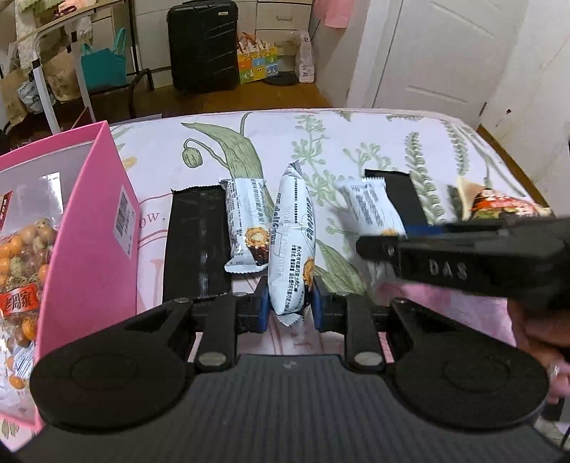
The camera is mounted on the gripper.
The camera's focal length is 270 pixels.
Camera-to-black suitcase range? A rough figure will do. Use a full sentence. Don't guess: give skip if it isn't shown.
The range from the camera to the black suitcase is 109 centimetres.
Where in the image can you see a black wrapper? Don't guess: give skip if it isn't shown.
196,245
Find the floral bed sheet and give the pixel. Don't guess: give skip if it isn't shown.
356,142
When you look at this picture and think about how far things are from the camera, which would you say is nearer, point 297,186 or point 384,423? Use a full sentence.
Of point 297,186 and point 384,423, the one in front from the camera's view is point 384,423.
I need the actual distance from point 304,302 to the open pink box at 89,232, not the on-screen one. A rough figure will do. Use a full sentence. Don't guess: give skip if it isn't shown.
The distance of point 304,302 from the open pink box at 89,232 is about 13 centimetres.
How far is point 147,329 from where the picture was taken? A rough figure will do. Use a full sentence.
Point 147,329 has a depth from the camera of 8 centimetres.
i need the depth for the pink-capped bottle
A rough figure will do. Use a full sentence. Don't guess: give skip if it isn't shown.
skip
